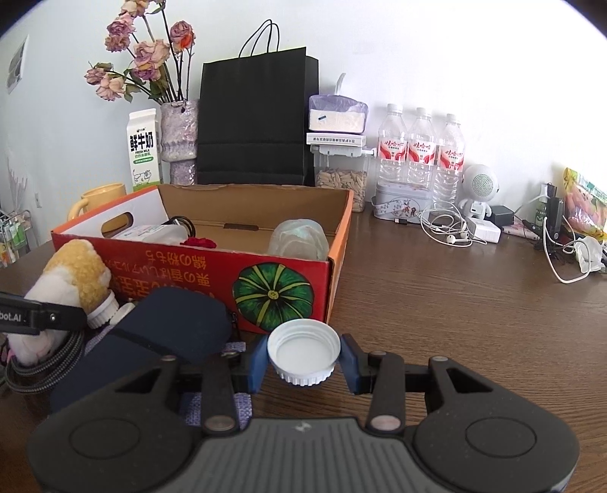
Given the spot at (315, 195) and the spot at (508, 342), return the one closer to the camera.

spot at (508, 342)

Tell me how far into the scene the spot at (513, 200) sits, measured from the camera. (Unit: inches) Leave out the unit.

20.4

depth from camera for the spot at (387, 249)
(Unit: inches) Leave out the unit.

14.9

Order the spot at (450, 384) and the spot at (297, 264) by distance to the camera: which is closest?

spot at (450, 384)

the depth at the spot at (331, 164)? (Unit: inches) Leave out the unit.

19.8

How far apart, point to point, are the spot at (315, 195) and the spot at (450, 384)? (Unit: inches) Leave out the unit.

13.5

